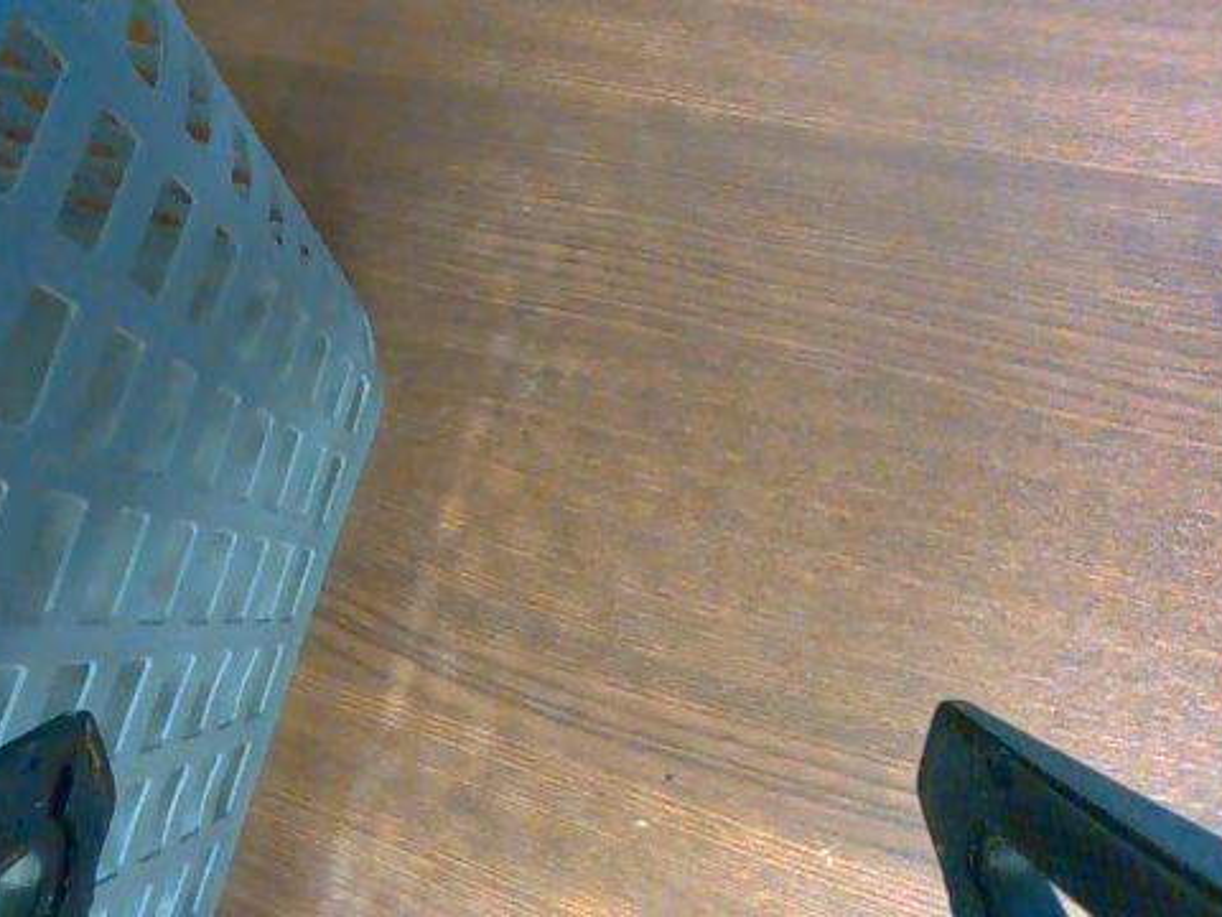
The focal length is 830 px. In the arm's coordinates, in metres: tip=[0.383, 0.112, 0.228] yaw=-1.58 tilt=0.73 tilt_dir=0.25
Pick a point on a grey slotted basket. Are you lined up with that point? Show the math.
Grey slotted basket: pixel (42, 365)
Spot straight below the gripper: (655, 696)
Offset right in the picture ≈ -0.100 m
Offset up in the picture ≈ 0.064 m
Picture right, in the arm's axes = (cos(yaw), sin(yaw)) = (cos(-1.58), sin(-1.58)) = (-0.009, -1.000)
Picture up, in the arm's axes = (-sin(yaw), cos(yaw)) = (1.000, -0.009)
Move = offset right · picture right + offset up · picture up = -0.100 · (-0.009, -1.000) + 0.064 · (1.000, -0.009) = (0.065, 0.099) m
Target = tip + move = (0.383, 0.112) + (0.065, 0.099) = (0.448, 0.211) m
Length of the move = √(0.065² + 0.099²) = 0.118 m
Lined up (within 0.02 m)? 0.118 ≥ 0.02, so no
